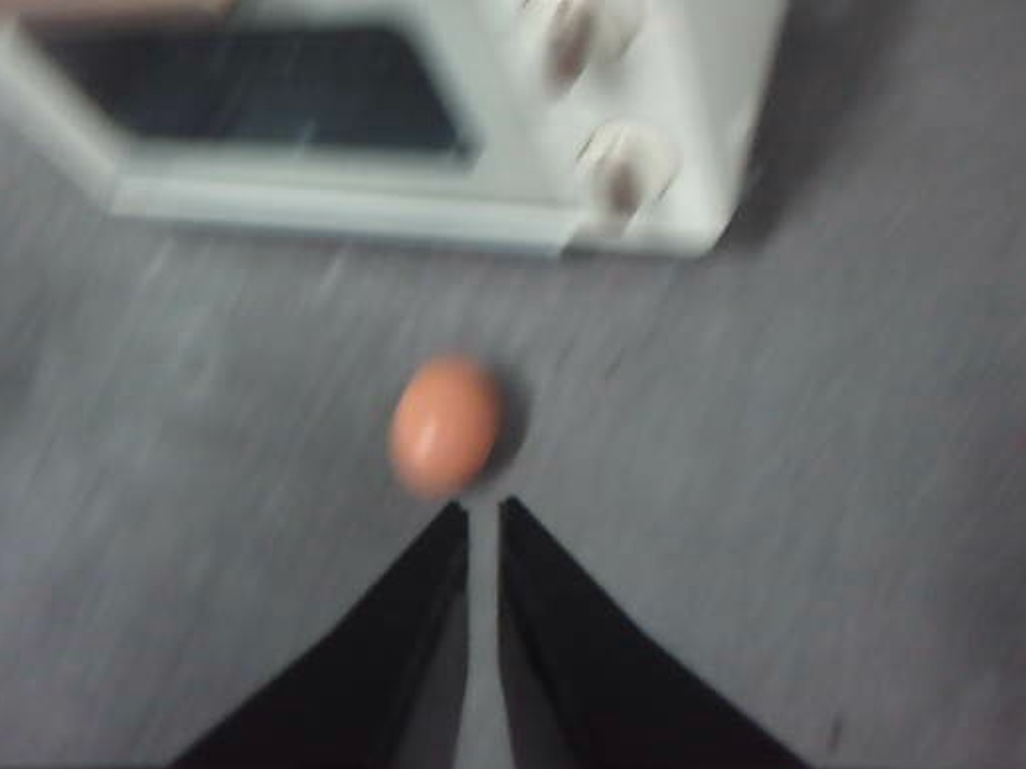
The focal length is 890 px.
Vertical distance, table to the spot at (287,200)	3.6cm.
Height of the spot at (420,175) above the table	6.1cm.
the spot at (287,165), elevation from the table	5.9cm.
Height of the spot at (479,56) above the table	13.4cm.
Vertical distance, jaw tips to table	22.5cm.
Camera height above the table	33.7cm.
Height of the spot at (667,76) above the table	12.7cm.
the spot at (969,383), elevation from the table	0.0cm.
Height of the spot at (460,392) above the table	3.4cm.
